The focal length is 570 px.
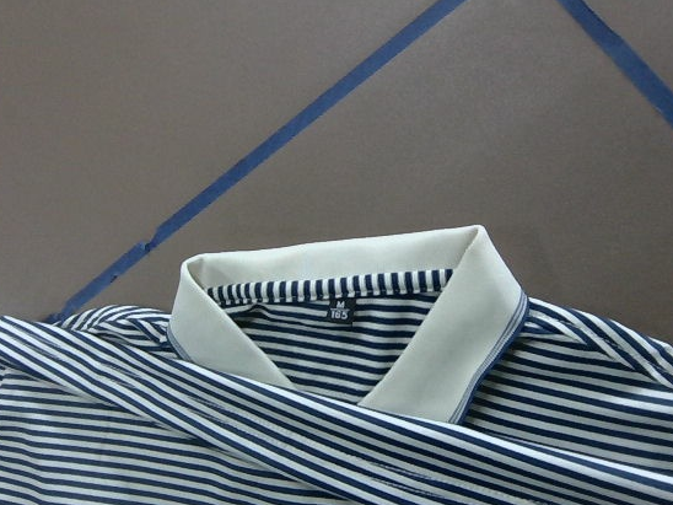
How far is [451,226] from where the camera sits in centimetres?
28.1

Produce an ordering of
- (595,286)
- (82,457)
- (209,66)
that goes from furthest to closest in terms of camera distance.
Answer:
(209,66) → (82,457) → (595,286)

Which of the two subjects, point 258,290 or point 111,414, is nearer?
point 258,290

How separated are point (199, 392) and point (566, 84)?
238mm

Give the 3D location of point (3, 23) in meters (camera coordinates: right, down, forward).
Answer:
(-0.245, -0.168, 0.425)

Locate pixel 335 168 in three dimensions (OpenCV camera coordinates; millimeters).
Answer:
(0, -45, 309)

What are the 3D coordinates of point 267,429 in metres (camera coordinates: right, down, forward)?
(-0.034, 0.086, 0.277)

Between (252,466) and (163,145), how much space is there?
0.642 ft

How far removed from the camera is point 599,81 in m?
0.265

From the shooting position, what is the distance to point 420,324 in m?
0.262

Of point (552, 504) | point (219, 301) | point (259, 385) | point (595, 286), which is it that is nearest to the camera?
point (552, 504)

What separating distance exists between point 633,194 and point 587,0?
0.100 meters

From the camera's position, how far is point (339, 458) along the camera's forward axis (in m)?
0.262

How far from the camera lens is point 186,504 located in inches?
11.69

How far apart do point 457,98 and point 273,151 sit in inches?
4.18

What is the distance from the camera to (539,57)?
0.277 metres

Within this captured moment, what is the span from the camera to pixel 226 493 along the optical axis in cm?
29.0

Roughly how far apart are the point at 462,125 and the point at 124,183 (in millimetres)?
210

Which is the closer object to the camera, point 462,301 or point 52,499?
point 462,301

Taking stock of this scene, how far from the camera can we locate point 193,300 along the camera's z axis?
298 millimetres

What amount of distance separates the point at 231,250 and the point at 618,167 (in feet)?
0.670

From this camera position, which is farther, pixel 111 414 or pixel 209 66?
pixel 209 66

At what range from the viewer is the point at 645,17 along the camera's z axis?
26.1 cm
